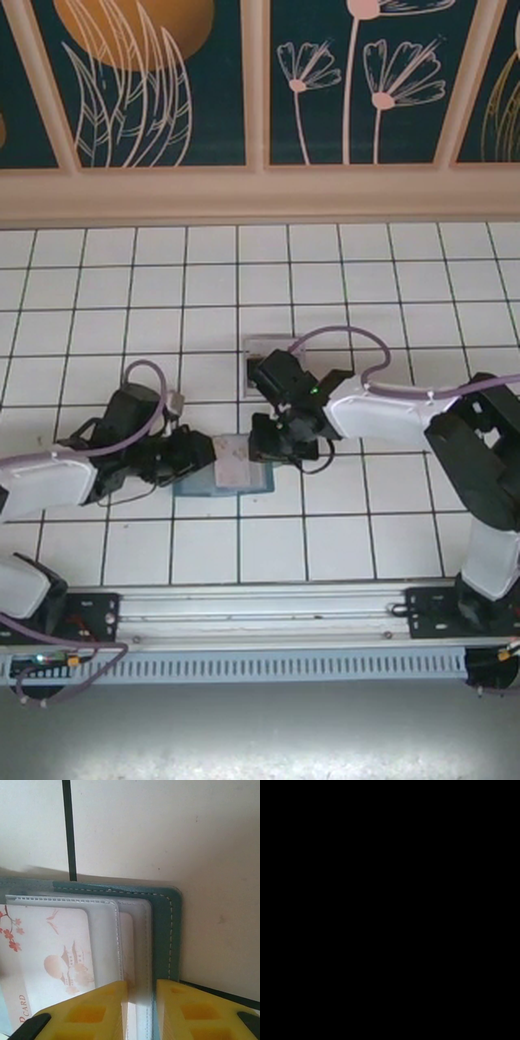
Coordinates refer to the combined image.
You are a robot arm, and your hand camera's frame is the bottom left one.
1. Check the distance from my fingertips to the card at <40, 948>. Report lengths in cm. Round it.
5 centimetres from the fingertips.
